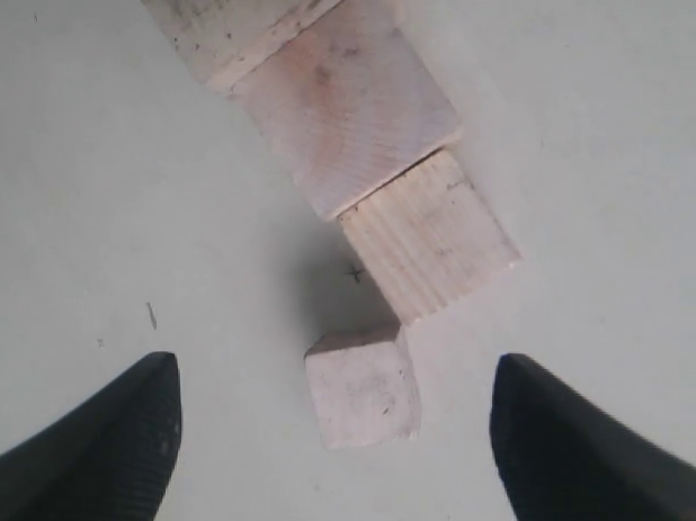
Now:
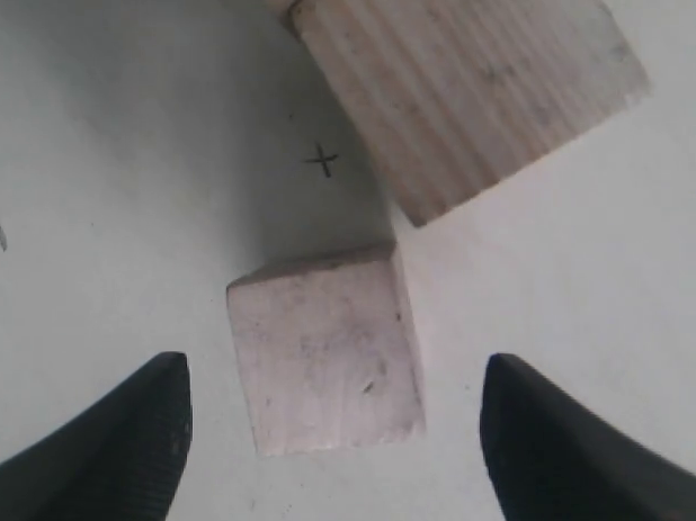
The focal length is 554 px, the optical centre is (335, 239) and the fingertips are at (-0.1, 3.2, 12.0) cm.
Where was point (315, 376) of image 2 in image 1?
[355, 405]
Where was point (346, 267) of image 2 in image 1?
[370, 345]
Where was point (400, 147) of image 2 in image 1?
[396, 286]
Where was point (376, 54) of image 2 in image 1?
[382, 241]
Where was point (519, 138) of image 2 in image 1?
[456, 284]
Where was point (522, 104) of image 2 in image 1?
[457, 267]
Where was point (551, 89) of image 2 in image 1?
[471, 260]
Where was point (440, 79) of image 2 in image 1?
[415, 254]
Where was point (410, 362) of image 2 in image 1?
[408, 397]
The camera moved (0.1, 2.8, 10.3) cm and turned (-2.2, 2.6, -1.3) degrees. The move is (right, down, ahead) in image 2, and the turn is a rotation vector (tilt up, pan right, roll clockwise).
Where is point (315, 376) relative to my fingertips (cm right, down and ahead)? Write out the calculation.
Same point in image 1: (355, 405)
Lens distortion: small, but the shift is too small to rely on once the turn is undone
Estimated depth ≈ 12.3 cm
Right of the camera = (x − centre x) × depth / focal length = (315 − 335) × 12.3 / 554 = -0.4 cm
Down from the camera = (y − centre y) × depth / focal length = (376 − 239) × 12.3 / 554 = 3.0 cm
From the fingertips = (right, down, depth) − fingertips = (-0.4, 3.0, 12.3) − (-0.1, 3.2, 12.0) = (-0.3, -0.2, 0.3) cm
Is that point where the fingertips would close? yes
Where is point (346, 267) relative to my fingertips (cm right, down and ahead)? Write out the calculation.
Same point in image 1: (370, 345)
Lens distortion: small
With the camera's turn undone = (370, 345) rotated by (2.2, -2.6, 1.3) degrees = (343, 323)
Disparity in y = 323 − 267 = 56 px
Pixels from centre = 323 − 239 = 84 px
Depth = (focal length × move down − pixels from centre × move ahead) / disparity = (554 × 2.8 − 84 × 10.3) / 56 = (1551.2 − 865.2) / 56 = 686 / 56 = 12.2 cm
Right of the camera = (x − centre x) × depth / focal length = (346 − 335) × 12.2 / 554 = 0.2 cm
Down from the camera = (y − centre y) × depth / focal length = (267 − 239) × 12.2 / 554 = 0.6 cm
From the fingertips = (right, down, depth) − fingertips = (0.2, 0.6, 12.2) − (-0.1, 3.2, 12.0) = (0.3, -2.6, 0.2) cm
Is that point where the fingertips would close? no
